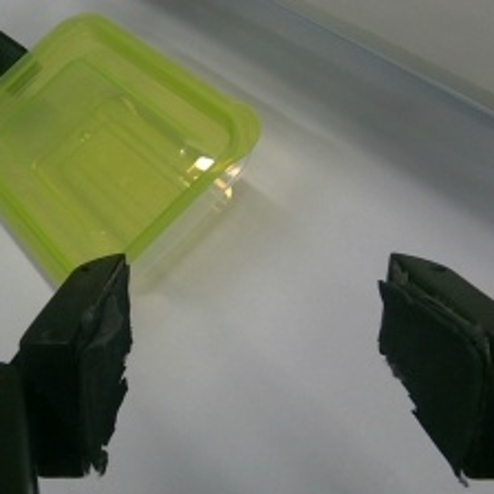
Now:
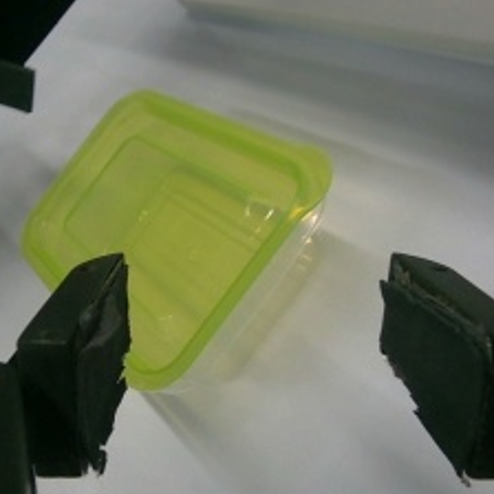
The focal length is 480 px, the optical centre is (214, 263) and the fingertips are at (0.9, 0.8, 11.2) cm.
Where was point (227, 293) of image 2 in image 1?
[153, 223]
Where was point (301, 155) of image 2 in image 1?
[237, 112]
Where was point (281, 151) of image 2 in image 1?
[221, 105]
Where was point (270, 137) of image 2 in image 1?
[212, 91]
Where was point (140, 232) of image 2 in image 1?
[72, 152]
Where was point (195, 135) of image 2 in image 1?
[141, 72]
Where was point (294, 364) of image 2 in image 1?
[204, 288]
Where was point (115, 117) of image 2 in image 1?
[62, 35]
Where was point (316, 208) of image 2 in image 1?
[240, 160]
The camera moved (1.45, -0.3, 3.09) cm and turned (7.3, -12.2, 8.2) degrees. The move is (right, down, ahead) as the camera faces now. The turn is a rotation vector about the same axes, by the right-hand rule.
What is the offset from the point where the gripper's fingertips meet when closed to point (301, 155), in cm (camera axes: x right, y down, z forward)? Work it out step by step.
Same point in image 1: (237, 112)
Lens distortion: small
Corrected for the turn = (237, 112) rotated by (-7.3, 12.2, -8.2) degrees = (322, 165)
Disparity in x = 322 − 301 = 21 px
Pixels from centre = 322 − 214 = 108 px
Depth = (focal length × move right − pixels from centre × move ahead) ÷ disparity = (480 × 1.45 − 108 × 3.09) ÷ 21 = (696 − 333.72) ÷ 21 = 362.28 ÷ 21 = 17.3 cm
Right of the camera = (x − centre x) × depth ÷ focal length = (301 − 214) × 17.3 ÷ 480 = 3.1 cm
Down from the camera = (y − centre y) × depth ÷ focal length = (155 − 263) × 17.3 ÷ 480 = -3.9 cm
From the fingertips = (right, down, depth) − fingertips = (3.1, -3.9, 17.3) − (0.9, 0.8, 11.2) = (2.2, -4.7, 6.1) cm
Would the fingertips close on that exact spot? no
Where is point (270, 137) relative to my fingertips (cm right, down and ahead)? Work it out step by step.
Same point in image 1: (212, 91)
Lens distortion: small
Corrected for the turn = (212, 91) rotated by (-7.3, 12.2, -8.2) degrees = (294, 150)
Disparity in x = 294 − 270 = 24 px
Pixels from centre = 294 − 214 = 80 px
Depth = (focal length × move right − pixels from centre × move ahead) ÷ disparity = (480 × 1.45 − 80 × 3.09) ÷ 24 = (696 − 247.2) ÷ 24 = 448.8 ÷ 24 = 18.7 cm
Right of the camera = (x − centre x) × depth ÷ focal length = (270 − 214) × 18.7 ÷ 480 = 2.2 cm
Down from the camera = (y − centre y) × depth ÷ focal length = (137 − 263) × 18.7 ÷ 480 = -4.9 cm
From the fingertips = (right, down, depth) − fingertips = (2.2, -4.9, 18.7) − (0.9, 0.8, 11.2) = (1.3, -5.7, 7.5) cm
Would the fingertips close on that exact spot? no
